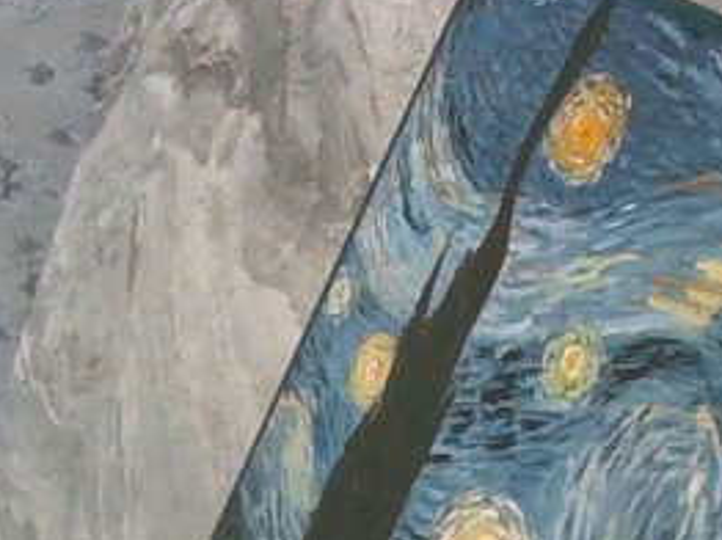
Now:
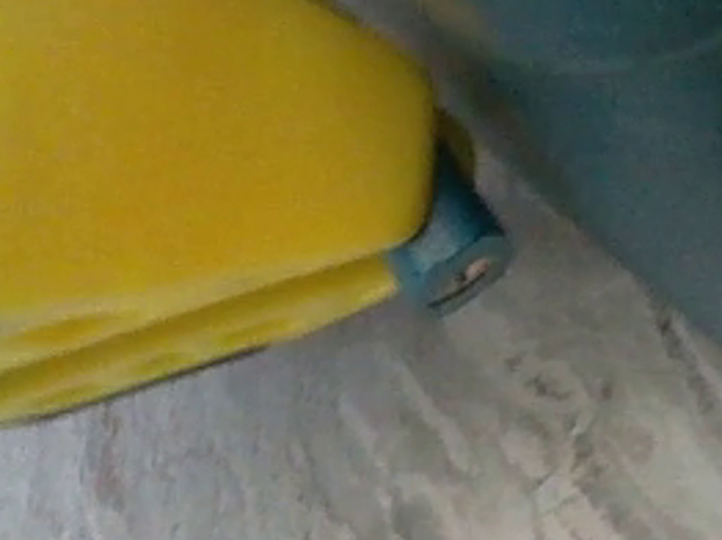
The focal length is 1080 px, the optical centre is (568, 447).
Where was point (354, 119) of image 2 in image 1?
out of view
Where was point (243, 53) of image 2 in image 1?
out of view
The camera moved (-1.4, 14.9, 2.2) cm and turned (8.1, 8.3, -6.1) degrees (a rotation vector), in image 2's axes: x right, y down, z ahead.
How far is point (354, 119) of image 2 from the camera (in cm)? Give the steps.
Match in image 1: out of view, so can't triangulate
Depth ≈ 8.5 cm
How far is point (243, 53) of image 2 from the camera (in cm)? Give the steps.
Match in image 1: out of view, so can't triangulate
Depth ≈ 7.9 cm
